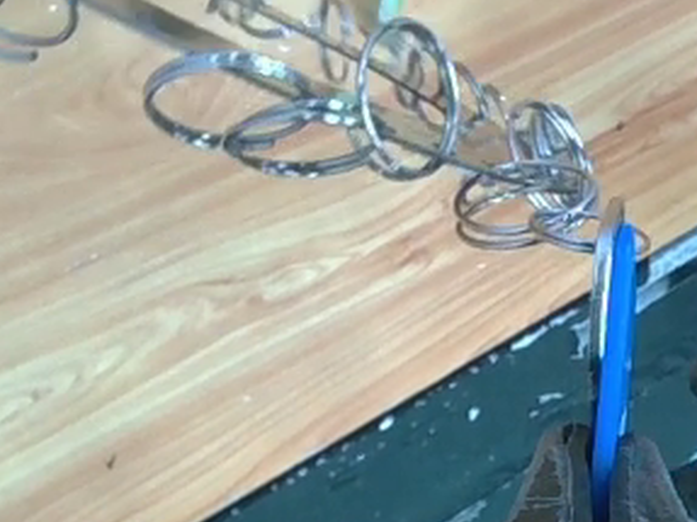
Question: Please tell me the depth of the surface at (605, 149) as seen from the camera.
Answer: 50.0 cm

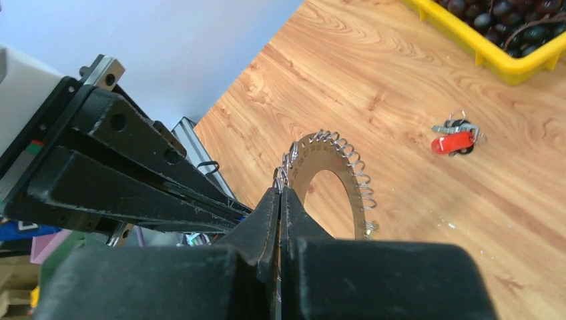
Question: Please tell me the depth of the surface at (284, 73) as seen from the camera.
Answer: 58.7 cm

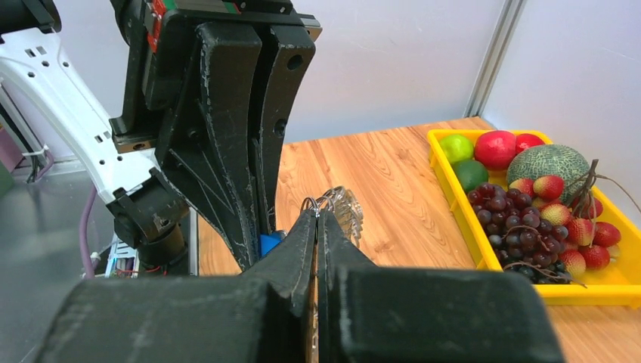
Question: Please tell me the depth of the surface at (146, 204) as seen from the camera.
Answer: 39.0 cm

